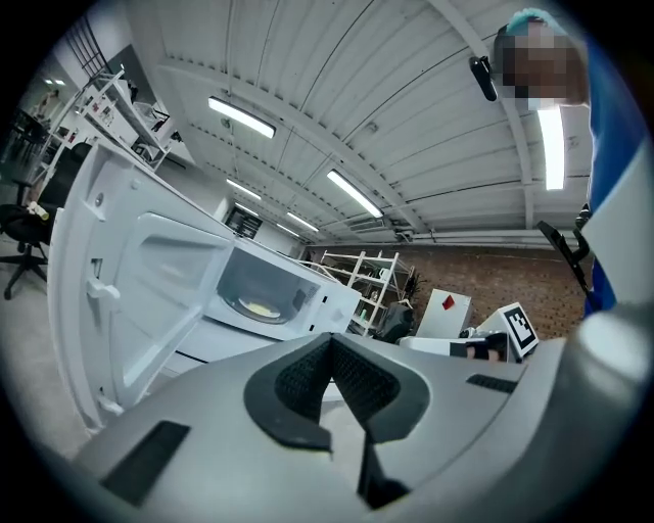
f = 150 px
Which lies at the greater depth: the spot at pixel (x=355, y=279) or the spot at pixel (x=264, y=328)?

the spot at pixel (x=355, y=279)

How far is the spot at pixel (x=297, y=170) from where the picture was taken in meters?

roughly 3.00 m

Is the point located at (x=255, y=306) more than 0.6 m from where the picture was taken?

nope

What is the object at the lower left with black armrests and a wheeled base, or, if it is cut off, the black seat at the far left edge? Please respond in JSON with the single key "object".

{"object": "office chair"}

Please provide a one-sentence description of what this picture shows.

A wide-angle view from a gripper with dark jaws shows a white appliance with its door open in an industrial-style room with a brick wall, while a person in blue stands at the right.

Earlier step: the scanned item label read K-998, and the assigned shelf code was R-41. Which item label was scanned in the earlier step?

The label was K-998.

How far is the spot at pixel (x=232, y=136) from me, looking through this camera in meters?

roughly 2.36 m

